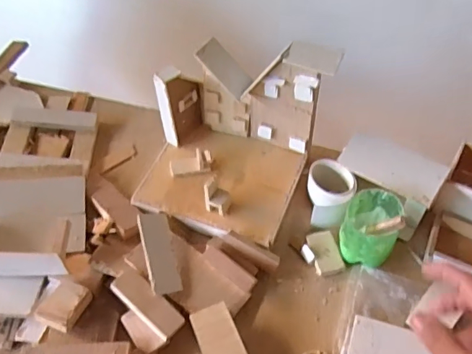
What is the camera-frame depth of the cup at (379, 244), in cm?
50.7
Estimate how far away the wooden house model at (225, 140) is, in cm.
53.5
